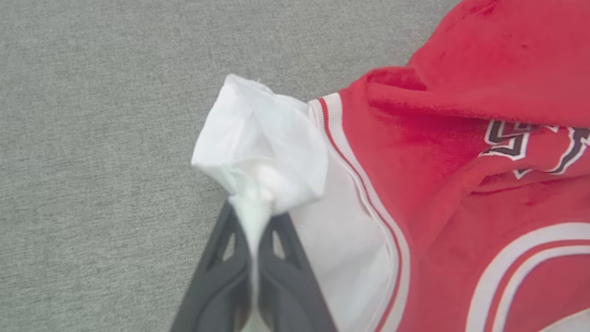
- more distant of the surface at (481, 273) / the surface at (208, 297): The surface at (481, 273).
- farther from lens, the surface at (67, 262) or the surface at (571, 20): The surface at (571, 20).
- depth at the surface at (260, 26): 276 mm.
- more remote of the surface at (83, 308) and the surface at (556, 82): The surface at (556, 82).
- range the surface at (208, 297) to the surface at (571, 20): 328 mm.
